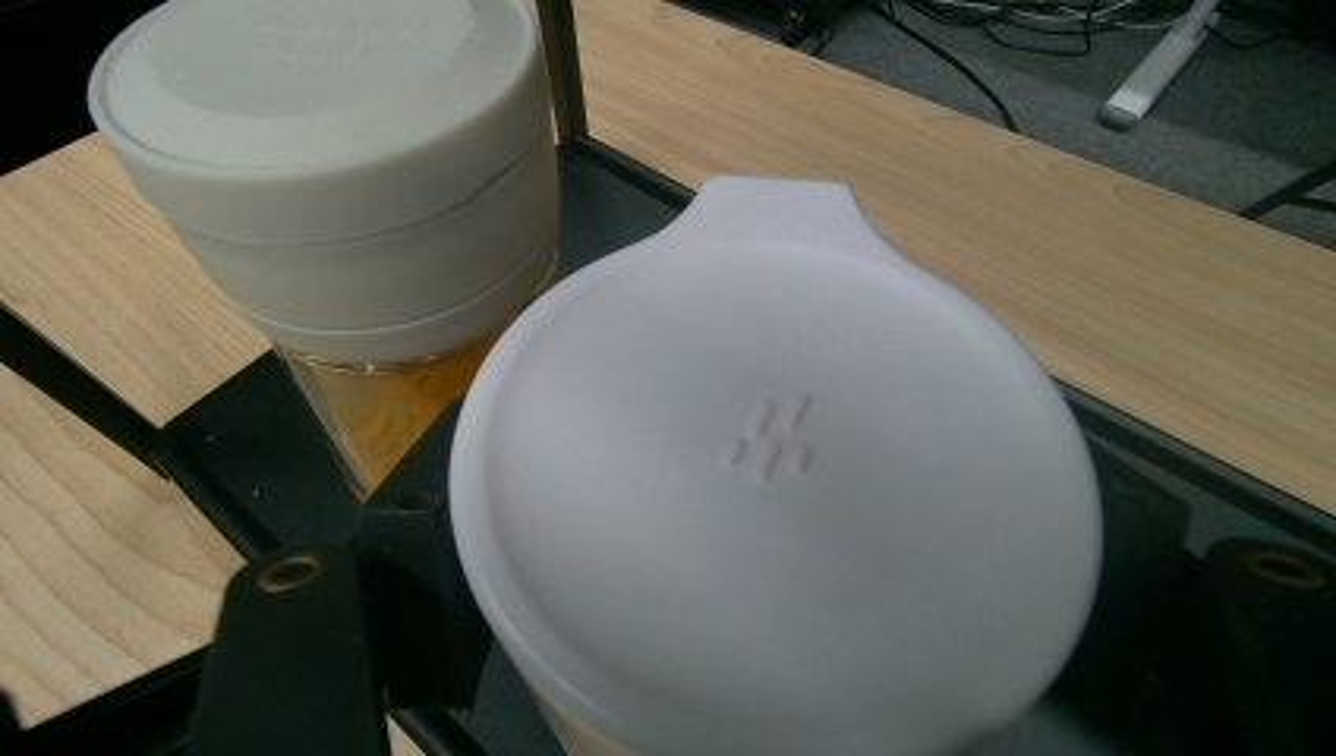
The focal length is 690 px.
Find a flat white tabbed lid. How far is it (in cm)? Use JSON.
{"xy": [770, 474], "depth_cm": 5.5}
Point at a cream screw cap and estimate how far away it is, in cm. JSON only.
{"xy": [332, 143], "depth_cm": 7.7}
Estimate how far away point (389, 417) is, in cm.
11.8
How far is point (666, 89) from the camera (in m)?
0.351
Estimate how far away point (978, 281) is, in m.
0.272
